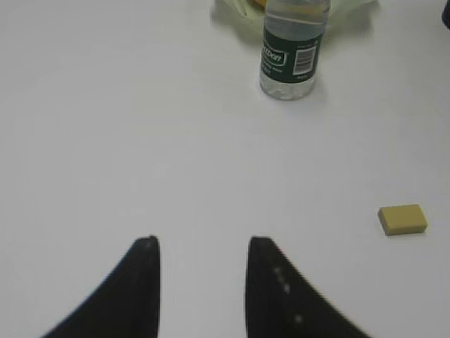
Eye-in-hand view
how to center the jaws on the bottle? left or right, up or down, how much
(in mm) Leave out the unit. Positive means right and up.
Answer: (90, 46)
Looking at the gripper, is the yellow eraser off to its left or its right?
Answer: right
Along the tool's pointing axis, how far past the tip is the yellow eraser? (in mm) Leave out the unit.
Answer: 240
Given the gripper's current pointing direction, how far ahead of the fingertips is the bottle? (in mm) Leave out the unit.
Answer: 338
